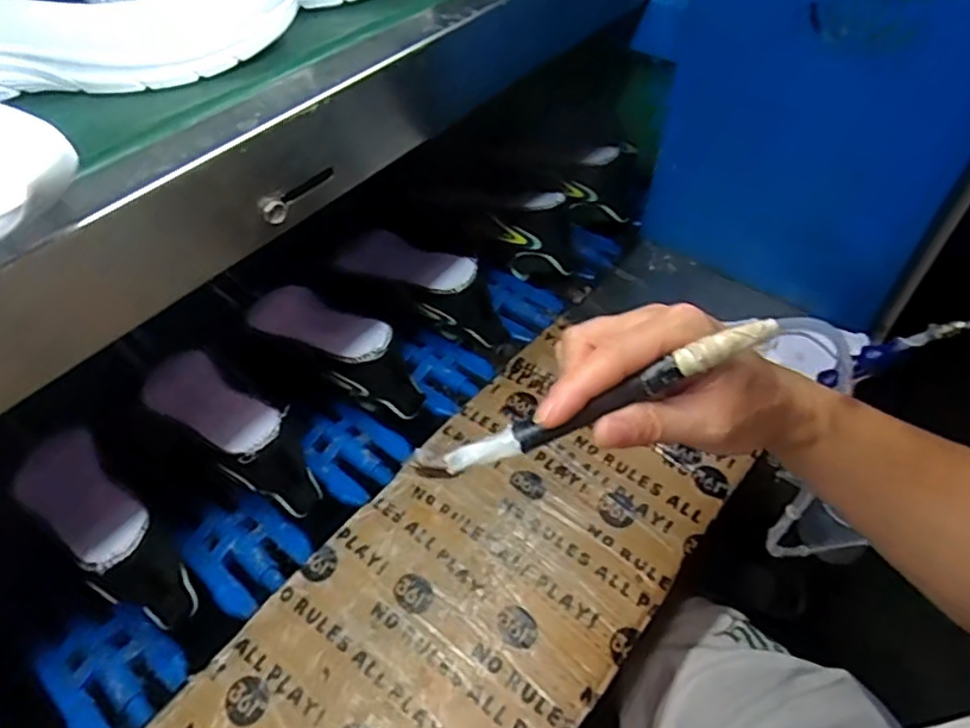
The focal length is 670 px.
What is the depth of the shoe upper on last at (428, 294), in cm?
81.9
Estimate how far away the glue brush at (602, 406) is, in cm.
32.1
